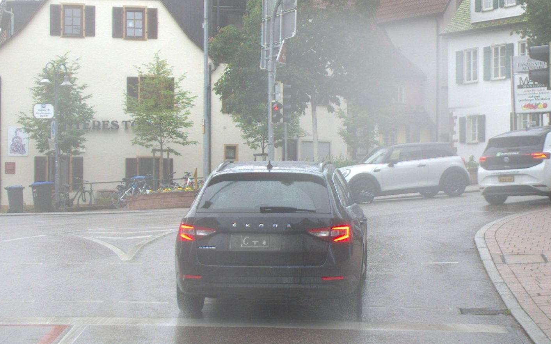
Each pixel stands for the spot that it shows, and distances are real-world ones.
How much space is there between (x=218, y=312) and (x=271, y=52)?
25679mm

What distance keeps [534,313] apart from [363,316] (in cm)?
228

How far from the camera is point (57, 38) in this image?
54.1 m

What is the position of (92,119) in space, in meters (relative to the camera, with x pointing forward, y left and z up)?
(51.17, 6.99, 2.00)

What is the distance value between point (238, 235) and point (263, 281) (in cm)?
46

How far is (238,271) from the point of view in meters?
11.7

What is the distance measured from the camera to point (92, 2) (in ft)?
179

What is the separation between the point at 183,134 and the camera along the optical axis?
52.6 meters

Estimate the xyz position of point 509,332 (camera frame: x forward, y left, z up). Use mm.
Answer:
(12486, -2191, -1491)

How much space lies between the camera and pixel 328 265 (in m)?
11.7

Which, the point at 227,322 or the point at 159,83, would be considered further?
the point at 159,83

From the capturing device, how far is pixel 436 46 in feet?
253

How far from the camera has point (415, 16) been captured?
256 ft

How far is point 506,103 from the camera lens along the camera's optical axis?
2573 inches

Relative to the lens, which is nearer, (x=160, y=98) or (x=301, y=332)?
(x=301, y=332)

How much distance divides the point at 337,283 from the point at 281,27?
25.1 meters

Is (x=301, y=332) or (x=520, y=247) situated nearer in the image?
(x=301, y=332)

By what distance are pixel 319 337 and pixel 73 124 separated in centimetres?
3995

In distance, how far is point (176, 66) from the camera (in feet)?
180

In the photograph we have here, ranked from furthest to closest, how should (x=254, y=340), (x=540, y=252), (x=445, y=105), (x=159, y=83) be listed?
(x=445, y=105) > (x=159, y=83) > (x=540, y=252) > (x=254, y=340)

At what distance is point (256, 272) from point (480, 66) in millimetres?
56854

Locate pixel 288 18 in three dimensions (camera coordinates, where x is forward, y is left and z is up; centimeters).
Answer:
(3623, -36, 414)

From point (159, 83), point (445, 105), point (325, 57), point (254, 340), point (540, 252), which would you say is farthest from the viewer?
point (445, 105)
